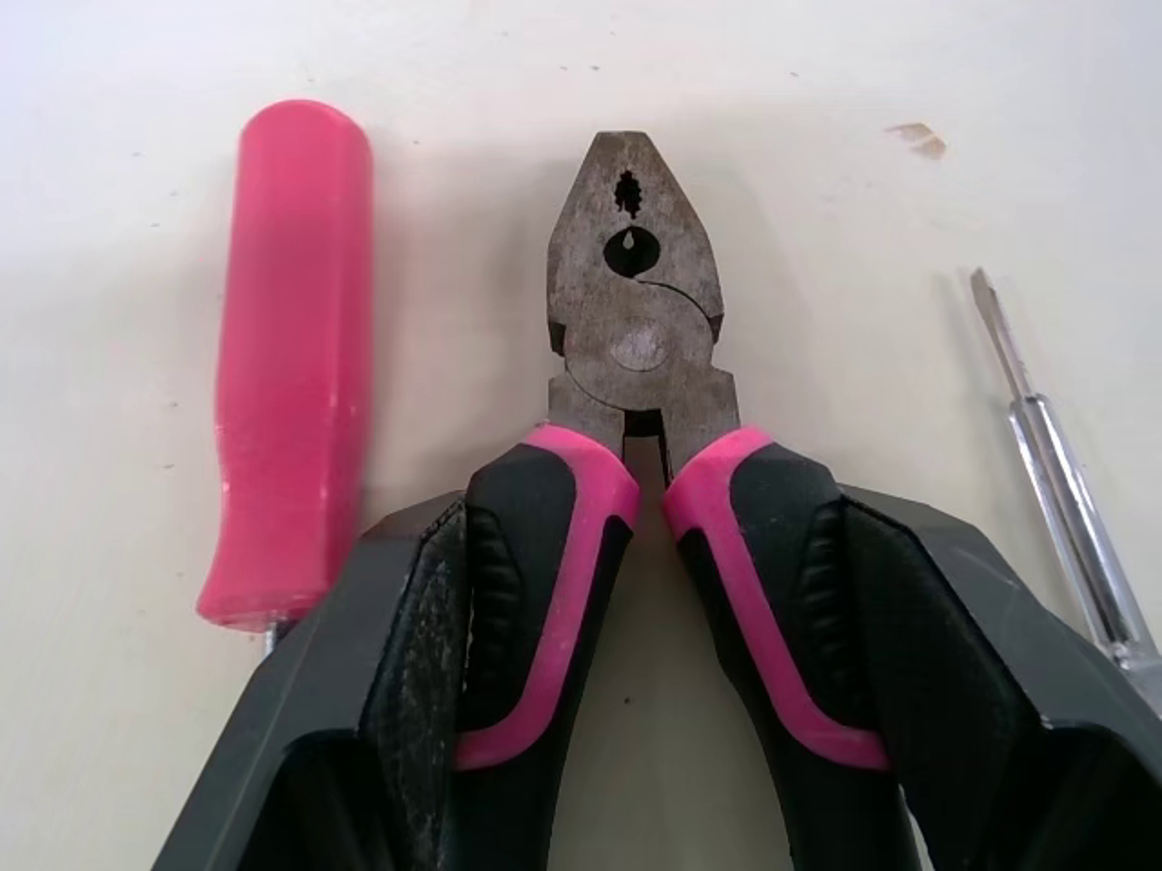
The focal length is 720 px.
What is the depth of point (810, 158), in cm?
13.1
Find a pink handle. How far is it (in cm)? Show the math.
Position in the image: (296, 318)
Edge pixels: (221, 360), (369, 372)
Span in pixels = √((369 − 221)² + (372 − 360)²) = 148 px
Actual span ≈ 2.0 cm
Distance from the camera = focal length × actual span / span in pixels = 720 × 2.0 / 148 = 9.7 cm
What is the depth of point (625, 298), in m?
0.100
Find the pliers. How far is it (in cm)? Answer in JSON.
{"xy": [365, 761], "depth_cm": 5.7}
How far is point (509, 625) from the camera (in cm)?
7.8
